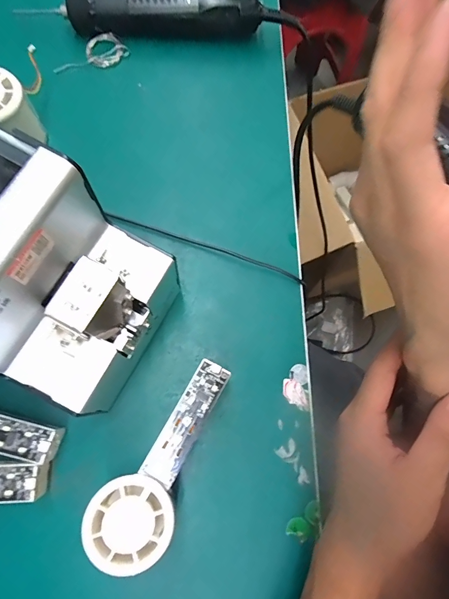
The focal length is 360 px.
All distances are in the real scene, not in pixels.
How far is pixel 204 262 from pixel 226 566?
0.264m

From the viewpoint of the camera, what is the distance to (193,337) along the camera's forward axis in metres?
0.322

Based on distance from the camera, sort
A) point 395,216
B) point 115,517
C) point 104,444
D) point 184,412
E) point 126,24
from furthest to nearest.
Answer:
point 126,24
point 104,444
point 184,412
point 115,517
point 395,216

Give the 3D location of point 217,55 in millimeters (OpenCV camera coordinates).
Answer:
(-7, -272, 417)

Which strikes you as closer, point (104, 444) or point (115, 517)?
point (115, 517)

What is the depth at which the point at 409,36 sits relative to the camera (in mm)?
145

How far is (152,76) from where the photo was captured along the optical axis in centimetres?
41.9

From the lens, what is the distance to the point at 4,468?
0.829ft

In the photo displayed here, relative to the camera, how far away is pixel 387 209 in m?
0.149

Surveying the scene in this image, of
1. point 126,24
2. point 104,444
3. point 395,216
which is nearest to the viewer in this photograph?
point 395,216

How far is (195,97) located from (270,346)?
30.7 cm

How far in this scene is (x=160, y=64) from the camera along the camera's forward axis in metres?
0.415

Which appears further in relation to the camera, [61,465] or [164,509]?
[61,465]

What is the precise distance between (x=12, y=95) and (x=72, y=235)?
160mm

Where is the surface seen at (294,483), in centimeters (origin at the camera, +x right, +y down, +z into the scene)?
(6.0, 15.7, 29.2)

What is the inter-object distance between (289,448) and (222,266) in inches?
6.93

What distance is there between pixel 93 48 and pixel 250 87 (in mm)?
175

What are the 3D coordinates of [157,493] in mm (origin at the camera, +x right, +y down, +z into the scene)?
(-45, 131, 232)

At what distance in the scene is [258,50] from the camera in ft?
1.375

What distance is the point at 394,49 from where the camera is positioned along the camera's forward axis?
14.8cm

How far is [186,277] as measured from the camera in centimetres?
33.7

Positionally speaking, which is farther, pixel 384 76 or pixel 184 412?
pixel 184 412

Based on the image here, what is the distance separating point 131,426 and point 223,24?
42.2cm
